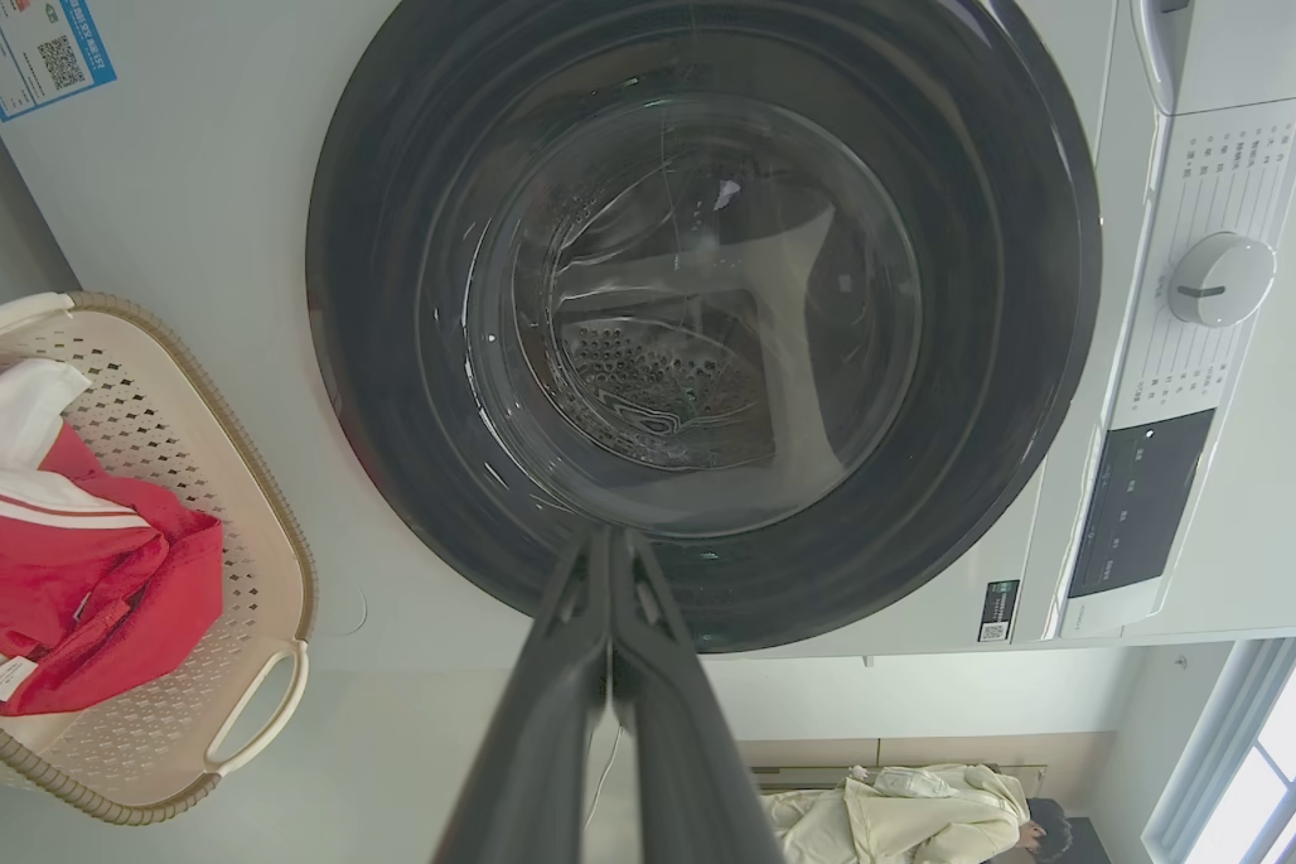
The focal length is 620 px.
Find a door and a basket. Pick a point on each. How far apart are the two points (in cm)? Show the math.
Door: pixel (380, 380), depth ~ 37.2 cm
Basket: pixel (149, 735), depth ~ 36.0 cm
Offset across the image ~ 25.3 cm
Depth offset = 37.2 - 36.0 = 1.2 cm
Distance = sqrt(offset across the image**2 + depth offset**2) = sqrt(25.3**2 + 1.2**2) = 25.3 cm
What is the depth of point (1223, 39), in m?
0.270
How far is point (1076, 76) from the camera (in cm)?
28.3
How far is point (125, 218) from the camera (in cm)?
36.6
